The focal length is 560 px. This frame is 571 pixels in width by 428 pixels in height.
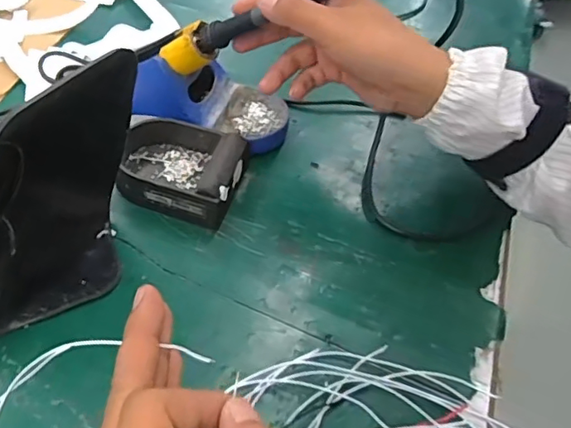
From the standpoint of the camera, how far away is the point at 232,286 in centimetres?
39.1

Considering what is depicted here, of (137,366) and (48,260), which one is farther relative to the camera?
(48,260)

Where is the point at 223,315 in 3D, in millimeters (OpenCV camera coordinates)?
(-43, 66, 377)

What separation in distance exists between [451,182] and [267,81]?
0.172m

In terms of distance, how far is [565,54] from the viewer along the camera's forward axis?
1855mm

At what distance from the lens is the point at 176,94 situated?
0.449 meters

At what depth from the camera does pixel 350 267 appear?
1.356 feet

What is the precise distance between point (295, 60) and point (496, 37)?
11.85 inches

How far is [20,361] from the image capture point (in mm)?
333

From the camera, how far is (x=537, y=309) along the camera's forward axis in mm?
1358

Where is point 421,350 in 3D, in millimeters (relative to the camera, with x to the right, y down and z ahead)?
(80, 82, 380)

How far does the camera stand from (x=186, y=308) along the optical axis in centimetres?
37.7

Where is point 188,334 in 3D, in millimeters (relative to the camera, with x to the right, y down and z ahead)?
(-65, 77, 367)

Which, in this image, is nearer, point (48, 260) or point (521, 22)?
point (48, 260)

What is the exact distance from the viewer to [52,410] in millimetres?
322

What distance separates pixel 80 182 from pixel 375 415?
23.4cm

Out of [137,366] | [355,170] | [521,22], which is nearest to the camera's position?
[137,366]

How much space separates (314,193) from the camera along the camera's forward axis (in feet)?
1.495

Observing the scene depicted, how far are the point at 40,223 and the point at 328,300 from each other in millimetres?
202

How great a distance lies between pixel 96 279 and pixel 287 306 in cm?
13.1

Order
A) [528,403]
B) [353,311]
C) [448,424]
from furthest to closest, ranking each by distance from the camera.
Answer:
1. [528,403]
2. [353,311]
3. [448,424]

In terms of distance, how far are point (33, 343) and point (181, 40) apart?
246 millimetres

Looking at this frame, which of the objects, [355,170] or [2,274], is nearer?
[2,274]
